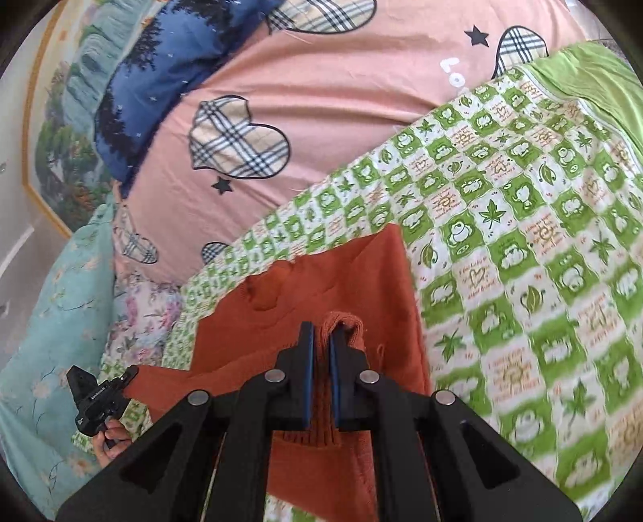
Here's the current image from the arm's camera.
range to point (x=143, y=86): 0.322 m
range to point (x=487, y=126): 0.246 m
range to point (x=162, y=362): 0.646 m
